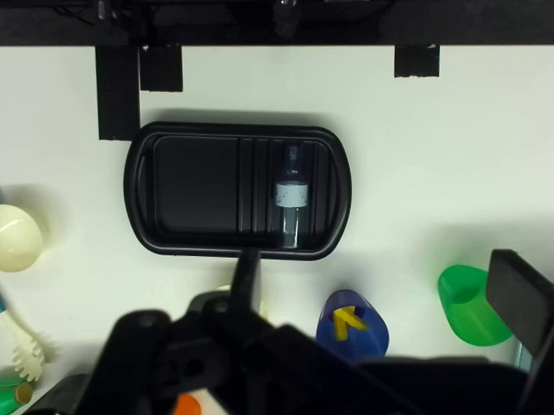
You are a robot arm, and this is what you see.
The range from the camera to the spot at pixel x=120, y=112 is 50.6 centimetres.
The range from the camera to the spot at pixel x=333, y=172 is 49.0 centimetres.
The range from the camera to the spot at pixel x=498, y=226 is 50.0 centimetres.
